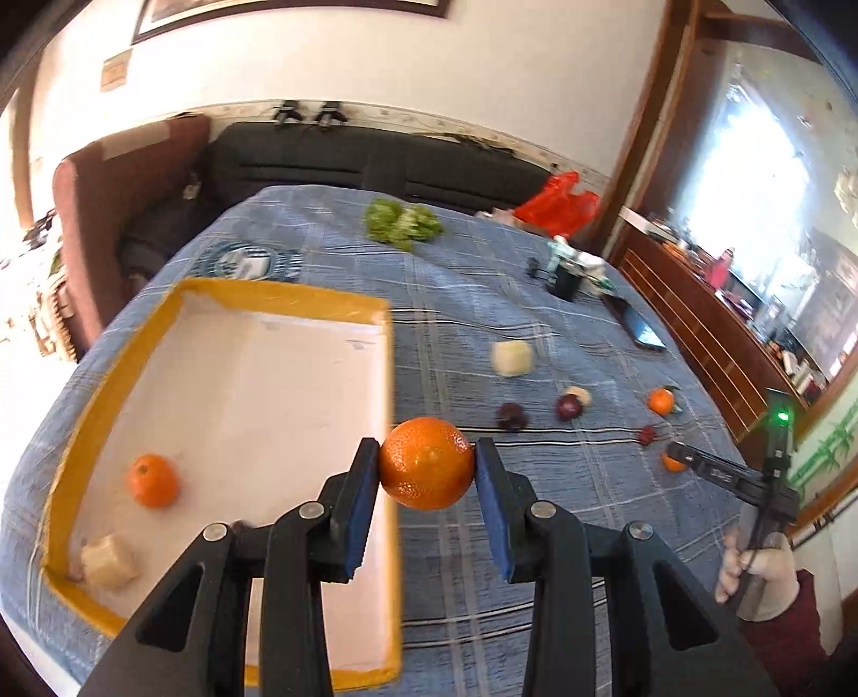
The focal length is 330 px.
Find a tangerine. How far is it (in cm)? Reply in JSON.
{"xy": [427, 458], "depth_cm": 11.0}
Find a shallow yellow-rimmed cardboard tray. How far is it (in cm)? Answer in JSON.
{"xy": [260, 385], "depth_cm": 25.3}
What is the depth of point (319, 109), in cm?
121.4
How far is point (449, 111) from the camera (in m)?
1.32
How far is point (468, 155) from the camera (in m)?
1.35
